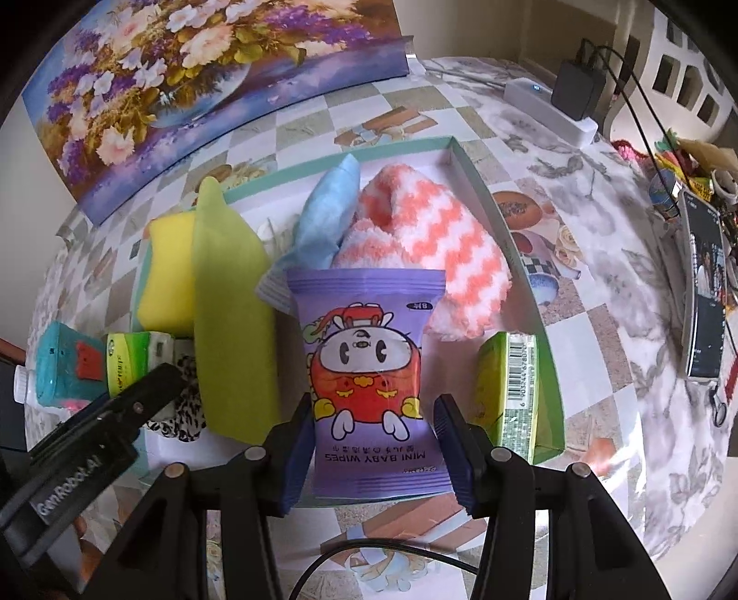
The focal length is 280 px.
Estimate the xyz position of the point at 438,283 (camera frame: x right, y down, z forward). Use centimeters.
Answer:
(2.5, -1.6, 10.7)

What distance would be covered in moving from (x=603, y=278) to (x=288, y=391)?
239 mm

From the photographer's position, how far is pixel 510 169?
19.9cm

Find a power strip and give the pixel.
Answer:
(548,106)

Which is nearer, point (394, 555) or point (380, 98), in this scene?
point (394, 555)

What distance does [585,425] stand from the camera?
0.448 ft

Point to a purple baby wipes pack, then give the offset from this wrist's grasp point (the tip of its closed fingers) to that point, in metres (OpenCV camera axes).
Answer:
(369,350), offset (-0.003, -0.027, -0.027)

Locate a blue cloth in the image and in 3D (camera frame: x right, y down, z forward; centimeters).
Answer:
(327, 216), at (-1.9, -4.4, 10.8)

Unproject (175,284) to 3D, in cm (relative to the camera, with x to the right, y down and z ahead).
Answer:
(-12.7, -2.6, 14.8)

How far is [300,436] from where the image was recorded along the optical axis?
88 millimetres

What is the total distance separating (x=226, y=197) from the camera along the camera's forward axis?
0.667 feet

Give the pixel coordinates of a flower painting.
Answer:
(184, 69)

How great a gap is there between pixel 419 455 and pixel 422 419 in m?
0.014

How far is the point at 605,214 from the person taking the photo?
0.575 ft

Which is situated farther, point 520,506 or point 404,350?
point 404,350

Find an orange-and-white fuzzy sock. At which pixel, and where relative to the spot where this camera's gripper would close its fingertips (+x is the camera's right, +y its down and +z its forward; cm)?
(442, 249), offset (3.2, -7.3, 0.1)

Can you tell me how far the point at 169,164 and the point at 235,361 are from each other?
37.7 centimetres

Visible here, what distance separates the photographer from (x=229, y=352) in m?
0.142

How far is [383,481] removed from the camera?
0.096m

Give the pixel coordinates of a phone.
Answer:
(703, 286)

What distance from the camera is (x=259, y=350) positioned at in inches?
5.76

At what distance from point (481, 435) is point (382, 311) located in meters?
0.057

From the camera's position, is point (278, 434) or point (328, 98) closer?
point (278, 434)
